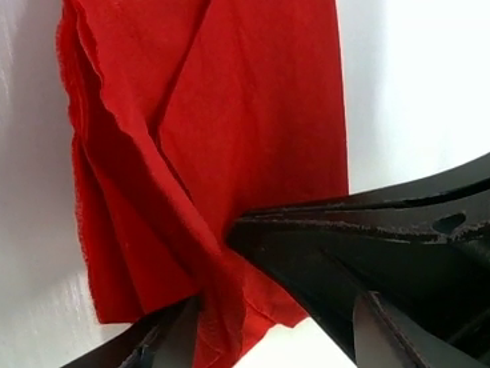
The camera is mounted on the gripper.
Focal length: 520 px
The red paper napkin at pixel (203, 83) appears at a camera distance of 165 mm.
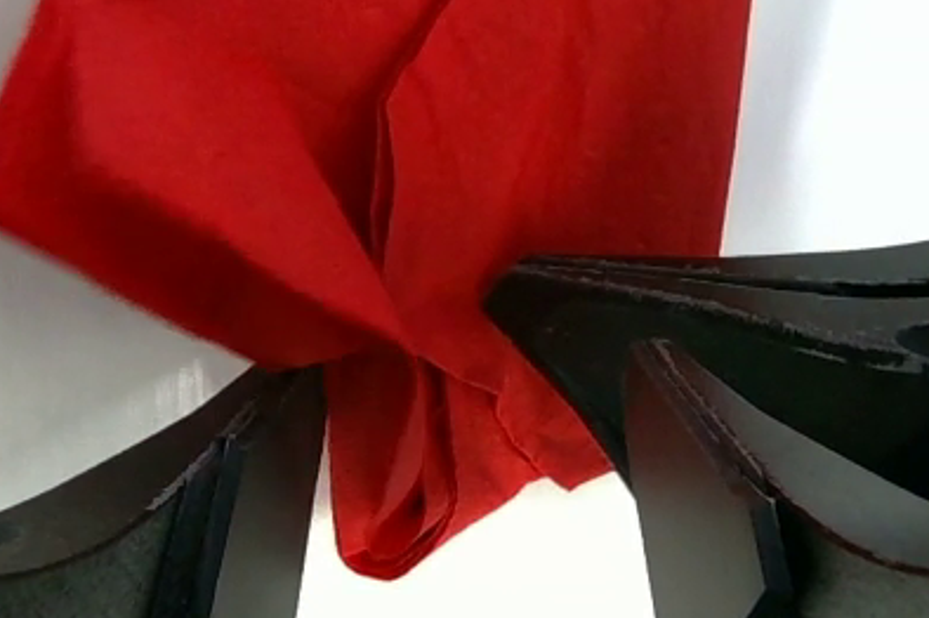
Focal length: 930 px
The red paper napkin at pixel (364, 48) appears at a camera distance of 150 mm.
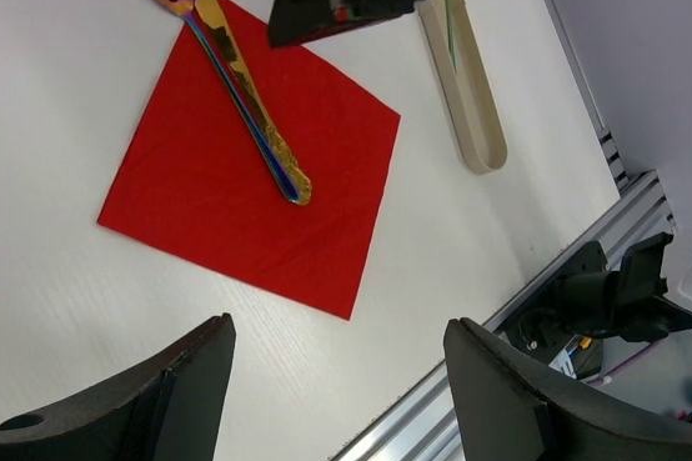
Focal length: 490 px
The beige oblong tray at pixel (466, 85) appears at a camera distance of 501 mm.
